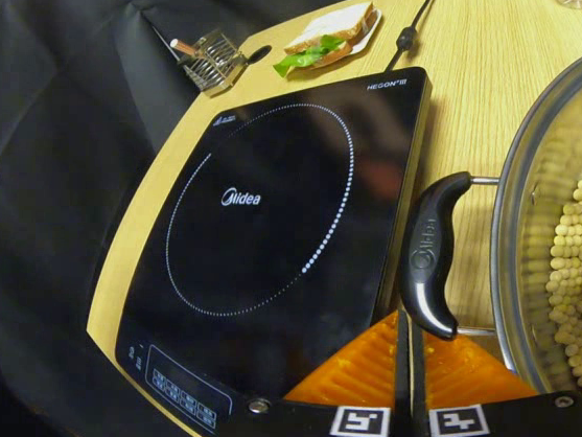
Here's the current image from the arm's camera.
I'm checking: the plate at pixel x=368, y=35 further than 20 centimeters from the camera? yes
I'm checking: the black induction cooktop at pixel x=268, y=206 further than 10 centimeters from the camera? yes
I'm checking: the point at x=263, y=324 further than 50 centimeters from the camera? no
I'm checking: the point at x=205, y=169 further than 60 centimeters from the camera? no
